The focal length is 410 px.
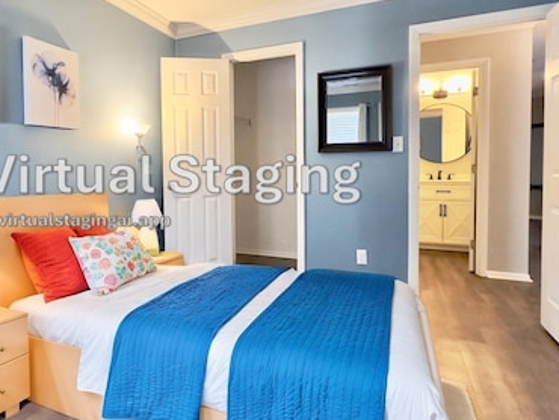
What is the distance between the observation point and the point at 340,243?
3.79m

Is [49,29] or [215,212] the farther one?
[215,212]

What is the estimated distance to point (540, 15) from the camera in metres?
3.24

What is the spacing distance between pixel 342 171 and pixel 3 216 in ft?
8.77

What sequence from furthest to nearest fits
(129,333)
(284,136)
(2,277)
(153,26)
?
(284,136)
(153,26)
(2,277)
(129,333)

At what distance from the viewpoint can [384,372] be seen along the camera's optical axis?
1.43m

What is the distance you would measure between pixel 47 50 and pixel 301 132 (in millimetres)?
2210

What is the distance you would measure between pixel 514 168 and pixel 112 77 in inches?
164

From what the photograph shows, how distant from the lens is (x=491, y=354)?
2.93 meters

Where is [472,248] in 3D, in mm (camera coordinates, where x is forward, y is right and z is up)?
(5083, 2062, -398)

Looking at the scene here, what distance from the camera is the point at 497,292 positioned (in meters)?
4.32

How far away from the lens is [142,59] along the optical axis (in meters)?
3.46

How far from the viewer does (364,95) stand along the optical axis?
3586mm

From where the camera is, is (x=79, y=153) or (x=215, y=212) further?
(x=215, y=212)

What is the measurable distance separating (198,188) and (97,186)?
103cm

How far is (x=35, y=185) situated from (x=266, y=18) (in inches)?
100

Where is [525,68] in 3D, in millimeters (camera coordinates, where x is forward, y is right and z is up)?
(4686, 2464, 1489)

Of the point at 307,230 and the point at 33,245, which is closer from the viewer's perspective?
the point at 33,245

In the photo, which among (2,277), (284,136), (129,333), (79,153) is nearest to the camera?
(129,333)

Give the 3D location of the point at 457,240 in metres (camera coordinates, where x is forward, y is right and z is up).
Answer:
(6.01, 2.26, -0.38)

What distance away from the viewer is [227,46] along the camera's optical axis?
12.7 ft

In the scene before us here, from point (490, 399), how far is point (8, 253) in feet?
8.91

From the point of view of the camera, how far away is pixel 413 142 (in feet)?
11.6
